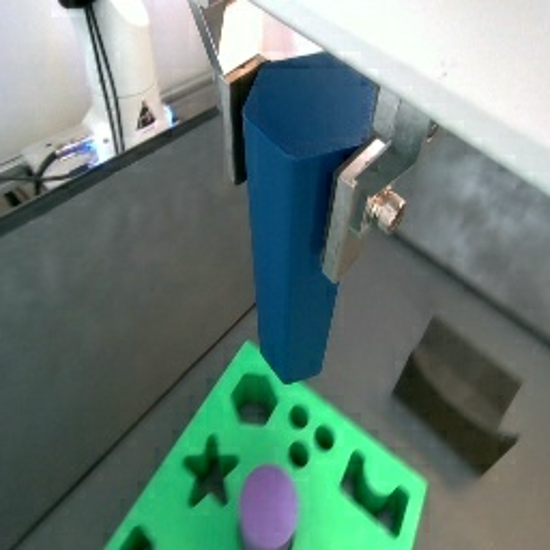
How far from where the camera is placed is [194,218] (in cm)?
45.8

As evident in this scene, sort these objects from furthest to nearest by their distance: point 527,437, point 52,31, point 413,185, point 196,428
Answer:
point 52,31 > point 413,185 > point 527,437 > point 196,428

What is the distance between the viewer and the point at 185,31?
3.031ft

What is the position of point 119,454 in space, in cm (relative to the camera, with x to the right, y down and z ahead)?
(-17.4, 15.5, 38.9)

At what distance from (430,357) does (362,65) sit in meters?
0.464

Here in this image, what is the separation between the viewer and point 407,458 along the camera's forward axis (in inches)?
15.88

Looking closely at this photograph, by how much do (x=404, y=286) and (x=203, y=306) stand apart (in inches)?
12.93

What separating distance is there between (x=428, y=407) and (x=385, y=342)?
9.8 centimetres

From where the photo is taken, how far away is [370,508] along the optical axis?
0.356 meters

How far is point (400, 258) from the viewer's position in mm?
589

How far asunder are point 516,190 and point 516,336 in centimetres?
17.5

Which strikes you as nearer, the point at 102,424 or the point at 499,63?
the point at 499,63

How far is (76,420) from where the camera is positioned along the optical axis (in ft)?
1.211

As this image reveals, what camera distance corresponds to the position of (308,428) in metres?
0.365

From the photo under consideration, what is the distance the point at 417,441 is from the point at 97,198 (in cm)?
44.5

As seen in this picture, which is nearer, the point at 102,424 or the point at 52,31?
the point at 102,424

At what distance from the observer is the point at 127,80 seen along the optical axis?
1.746ft

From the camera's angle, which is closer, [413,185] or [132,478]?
[132,478]

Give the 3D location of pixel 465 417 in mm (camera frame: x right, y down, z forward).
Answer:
(222, 119, 377)

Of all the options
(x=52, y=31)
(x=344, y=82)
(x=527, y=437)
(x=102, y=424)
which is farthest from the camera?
(x=52, y=31)

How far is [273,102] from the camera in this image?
0.129 m

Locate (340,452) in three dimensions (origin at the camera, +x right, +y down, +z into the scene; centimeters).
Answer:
(7.6, 13.8, 35.3)

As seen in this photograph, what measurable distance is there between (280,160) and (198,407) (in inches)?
13.95
